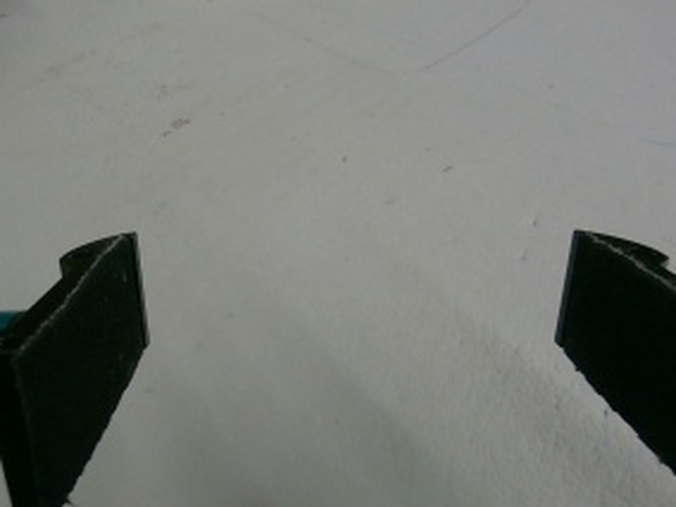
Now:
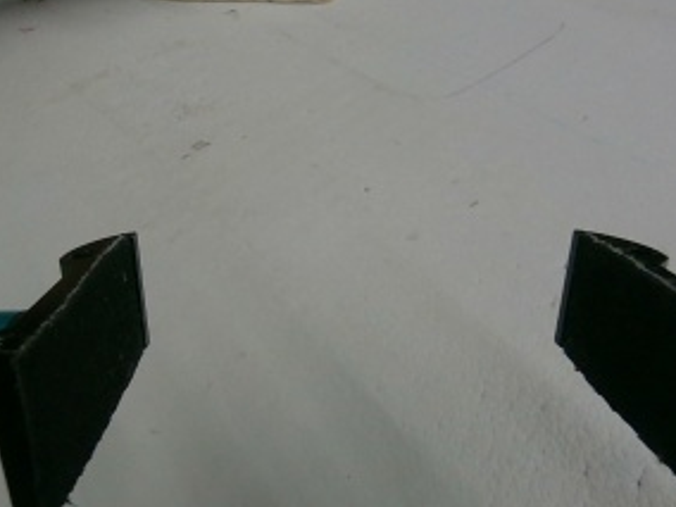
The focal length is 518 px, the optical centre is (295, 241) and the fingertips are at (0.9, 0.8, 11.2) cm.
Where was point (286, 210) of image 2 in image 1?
[267, 181]
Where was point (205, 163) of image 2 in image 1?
[186, 139]
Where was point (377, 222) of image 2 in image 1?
[355, 189]
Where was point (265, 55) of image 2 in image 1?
[238, 33]
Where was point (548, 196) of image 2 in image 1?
[518, 160]
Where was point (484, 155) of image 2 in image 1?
[456, 124]
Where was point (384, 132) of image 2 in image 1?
[359, 104]
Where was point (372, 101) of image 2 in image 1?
[345, 75]
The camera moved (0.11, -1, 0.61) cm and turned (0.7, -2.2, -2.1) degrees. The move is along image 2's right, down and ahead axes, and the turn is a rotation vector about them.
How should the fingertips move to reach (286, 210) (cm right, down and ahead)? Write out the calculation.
Match in image 1: (267, 181)
Lens distortion: small
Corrected for the turn = (267, 181) rotated by (-0.7, 2.2, 2.1) degrees = (289, 187)
Parallax in y = 187 - 210 = -23 px
Pixels from centre = 187 - 241 = -54 px
Depth = (focal length * move down - pixels from centre * move ahead) / parallax = (518 * (-1) - (-54) * 0.61) / (-23) = (-518 - (-32.94)) / (-23) = -485.06 / (-23) = 21.1 cm
Right of the camera = (x - centre x) * depth / focal length = (286 - 295) * 21.1 / 518 = -0.4 cm
Down from the camera = (y - centre y) * depth / focal length = (210 - 241) * 21.1 / 518 = -1.3 cm
Offset = (right, down, depth) - fingertips = (-0.4, -1.3, 21.1) - (0.9, 0.8, 11.2) = (-1.3, -2.1, 9.9) cm
Would closing now pinch that exact spot? no
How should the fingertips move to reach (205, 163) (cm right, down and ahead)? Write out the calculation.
Match in image 1: (186, 139)
Lens distortion: small
Corrected for the turn = (186, 139) rotated by (-0.7, 2.2, 2.1) degrees = (210, 143)
Parallax in y = 143 - 163 = -20 px
Pixels from centre = 143 - 241 = -98 px
Depth = (focal length * move down - pixels from centre * move ahead) / parallax = (518 * (-1) - (-98) * 0.61) / (-20) = (-518 - (-59.78)) / (-20) = -458.22 / (-20) = 22.9 cm
Right of the camera = (x - centre x) * depth / focal length = (205 - 295) * 22.9 / 518 = -4.0 cm
Down from the camera = (y - centre y) * depth / focal length = (163 - 241) * 22.9 / 518 = -3.4 cm
Offset = (right, down, depth) - fingertips = (-4.0, -3.4, 22.9) - (0.9, 0.8, 11.2) = (-4.9, -4.2, 11.7) cm
Would closing now pinch that exact spot? no
